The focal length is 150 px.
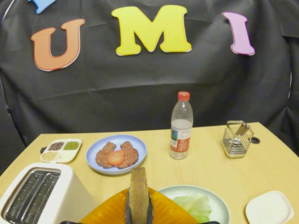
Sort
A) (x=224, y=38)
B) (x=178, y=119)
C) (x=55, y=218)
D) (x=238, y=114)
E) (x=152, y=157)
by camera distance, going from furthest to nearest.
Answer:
1. (x=238, y=114)
2. (x=224, y=38)
3. (x=152, y=157)
4. (x=178, y=119)
5. (x=55, y=218)

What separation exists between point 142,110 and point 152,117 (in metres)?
0.06

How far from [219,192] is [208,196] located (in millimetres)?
53

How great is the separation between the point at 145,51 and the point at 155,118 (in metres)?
0.38

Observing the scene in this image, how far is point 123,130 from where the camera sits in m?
0.76

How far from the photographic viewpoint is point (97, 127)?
2.425ft

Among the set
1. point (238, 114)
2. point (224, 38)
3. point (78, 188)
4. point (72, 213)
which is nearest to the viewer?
point (72, 213)

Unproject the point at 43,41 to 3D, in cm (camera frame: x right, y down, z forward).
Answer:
(-54.9, -45.2, 54.3)

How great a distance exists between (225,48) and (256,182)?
697 mm

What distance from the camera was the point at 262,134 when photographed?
0.55 m

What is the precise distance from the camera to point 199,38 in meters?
0.62

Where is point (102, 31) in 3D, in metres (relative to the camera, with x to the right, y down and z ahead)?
(-0.216, -0.454, 0.585)

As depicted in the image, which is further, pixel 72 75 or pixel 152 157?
pixel 72 75

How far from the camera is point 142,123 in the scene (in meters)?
0.76

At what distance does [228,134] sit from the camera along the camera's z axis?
0.45 m

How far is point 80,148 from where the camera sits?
0.51 meters

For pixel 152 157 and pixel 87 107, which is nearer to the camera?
pixel 152 157

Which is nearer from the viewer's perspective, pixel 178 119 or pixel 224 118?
pixel 178 119

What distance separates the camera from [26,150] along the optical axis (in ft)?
1.54

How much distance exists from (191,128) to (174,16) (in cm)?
62.1

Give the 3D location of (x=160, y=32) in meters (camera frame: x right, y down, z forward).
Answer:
(0.058, -0.442, 0.608)

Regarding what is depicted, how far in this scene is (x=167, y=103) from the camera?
2.385 feet

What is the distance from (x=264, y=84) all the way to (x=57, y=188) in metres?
1.03
